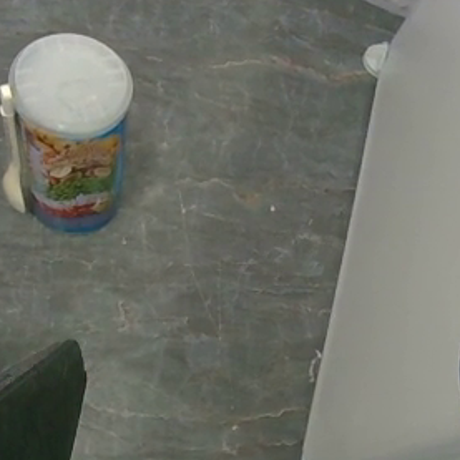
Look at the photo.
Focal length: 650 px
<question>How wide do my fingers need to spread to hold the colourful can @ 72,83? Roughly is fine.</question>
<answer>The width across the colourful can @ 72,83 works out to 6 centimetres.</answer>
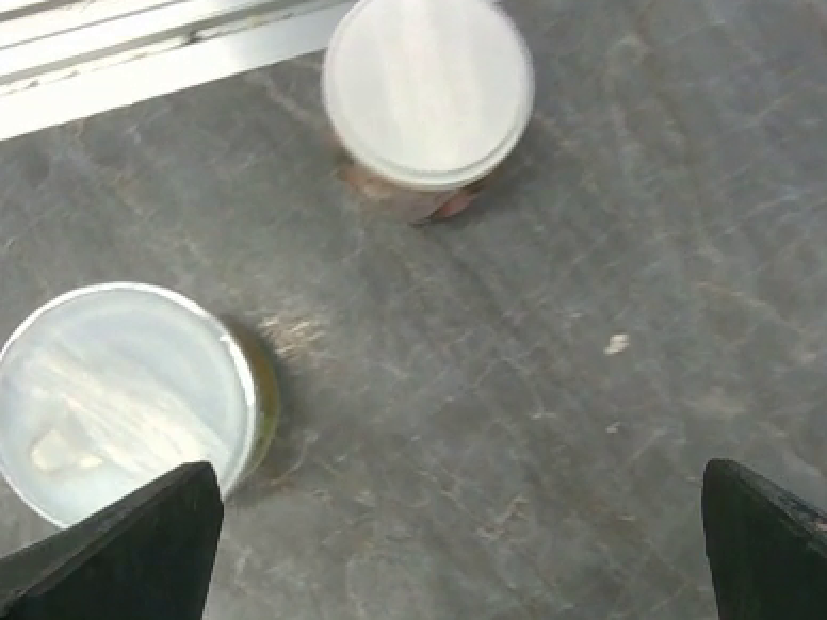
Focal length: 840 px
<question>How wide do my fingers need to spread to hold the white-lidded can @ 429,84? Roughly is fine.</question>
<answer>The width across the white-lidded can @ 429,84 works out to 7 centimetres.</answer>
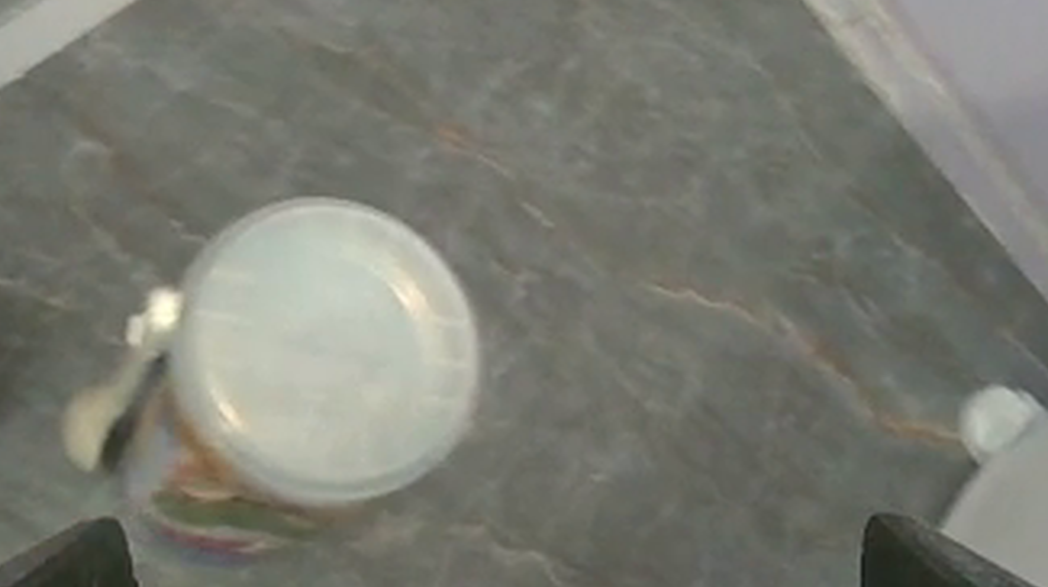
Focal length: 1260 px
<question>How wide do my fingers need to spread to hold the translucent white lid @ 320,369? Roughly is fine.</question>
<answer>The width across the translucent white lid @ 320,369 works out to 6 centimetres.</answer>
